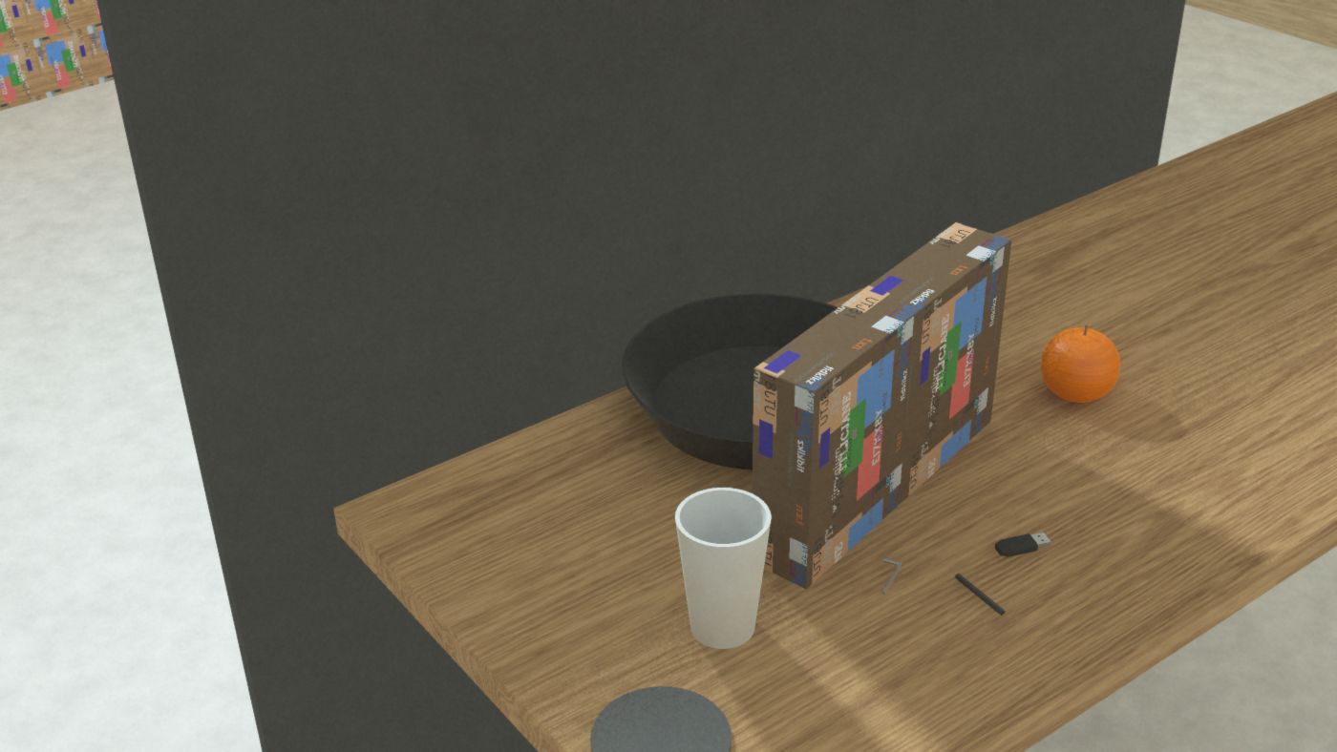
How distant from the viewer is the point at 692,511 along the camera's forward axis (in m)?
1.112

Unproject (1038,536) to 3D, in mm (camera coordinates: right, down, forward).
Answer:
(286, 124, 1216)

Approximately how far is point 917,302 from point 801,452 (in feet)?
0.515

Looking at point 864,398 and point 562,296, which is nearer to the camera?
point 864,398

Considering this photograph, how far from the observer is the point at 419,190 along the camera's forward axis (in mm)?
1544

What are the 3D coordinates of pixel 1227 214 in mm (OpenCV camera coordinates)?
(596, -173, 1677)

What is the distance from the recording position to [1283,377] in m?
1.410

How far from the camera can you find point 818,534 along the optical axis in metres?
1.163

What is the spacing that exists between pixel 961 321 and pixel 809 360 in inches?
7.13

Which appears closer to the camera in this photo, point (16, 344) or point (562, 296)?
point (562, 296)

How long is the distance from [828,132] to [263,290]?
714 millimetres

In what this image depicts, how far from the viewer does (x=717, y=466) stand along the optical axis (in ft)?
4.300

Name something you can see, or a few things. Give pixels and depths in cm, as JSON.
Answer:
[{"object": "cup", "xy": [723, 567], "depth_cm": 107.4}, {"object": "box", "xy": [877, 399], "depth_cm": 116.3}]

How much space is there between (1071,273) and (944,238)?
359 millimetres

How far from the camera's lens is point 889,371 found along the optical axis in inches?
45.84

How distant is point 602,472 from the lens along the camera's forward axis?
4.283 feet

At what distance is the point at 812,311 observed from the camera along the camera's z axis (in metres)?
1.447

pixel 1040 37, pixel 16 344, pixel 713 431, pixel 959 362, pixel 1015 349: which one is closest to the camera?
pixel 959 362
